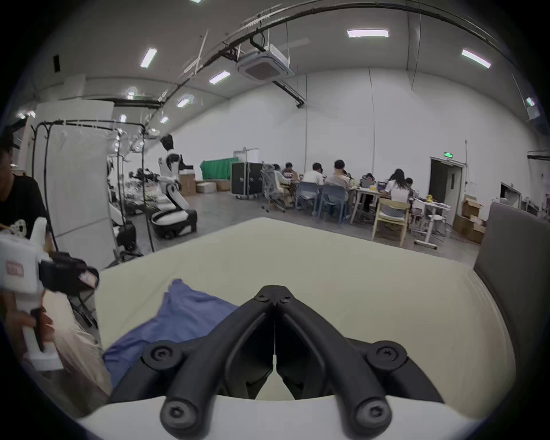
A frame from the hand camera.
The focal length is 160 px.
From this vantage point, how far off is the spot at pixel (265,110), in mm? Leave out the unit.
6504
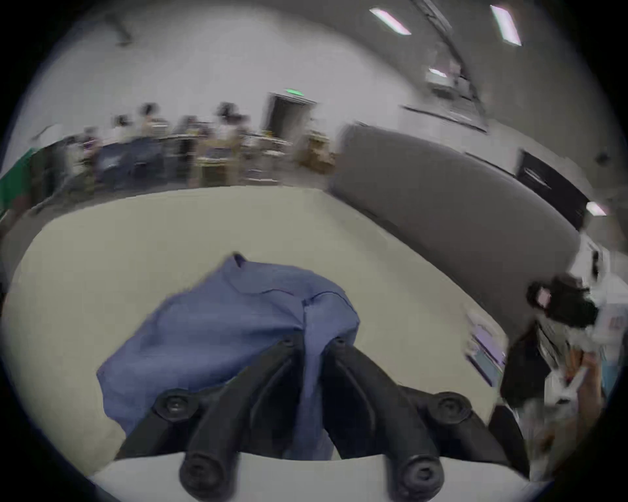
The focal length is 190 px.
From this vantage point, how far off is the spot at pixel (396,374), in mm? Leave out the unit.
306
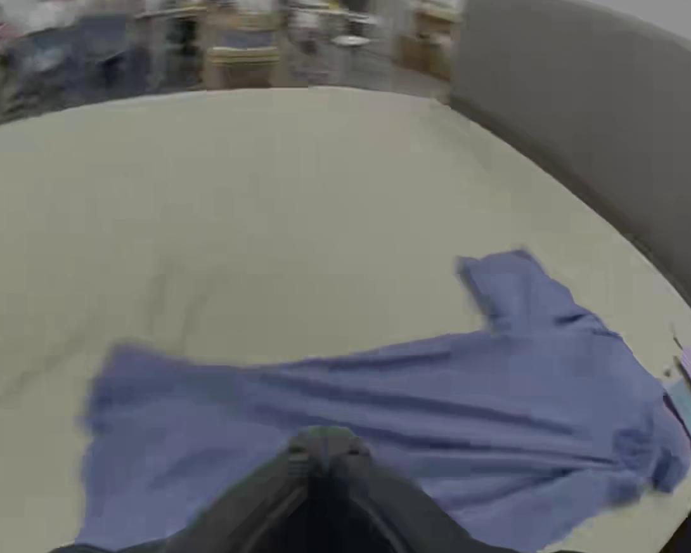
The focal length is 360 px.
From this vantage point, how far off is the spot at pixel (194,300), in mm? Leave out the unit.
420
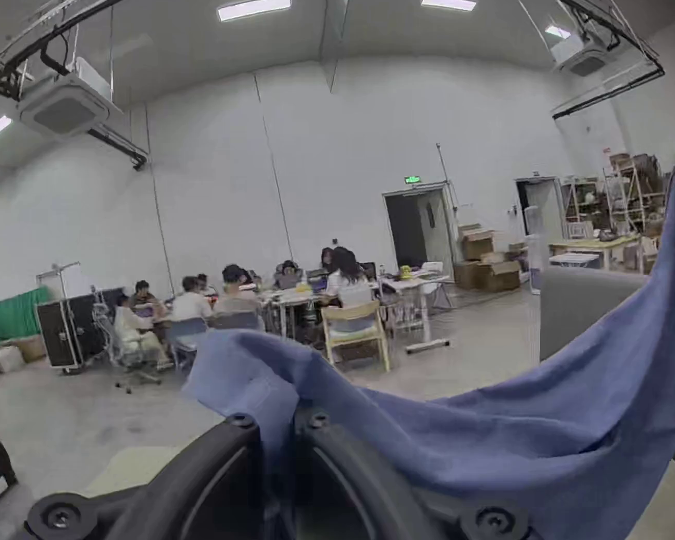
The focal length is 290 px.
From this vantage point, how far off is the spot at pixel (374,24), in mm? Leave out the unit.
4686
